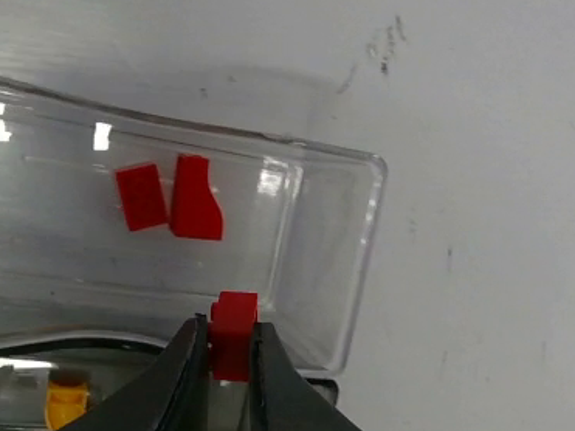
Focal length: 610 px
> Of point 351,137 and the red brick at pixel 233,313, which sits deeper in the scene?
A: point 351,137
B: the red brick at pixel 233,313
A
> At what distance from the camera does point 127,118 appear?
A: 489 mm
B: 239 mm
B
> I want to know how far the red brick at pixel 233,313 is from point 0,315.
A: 63 mm
B: 298 mm
C: 29 mm
D: 137 mm
D
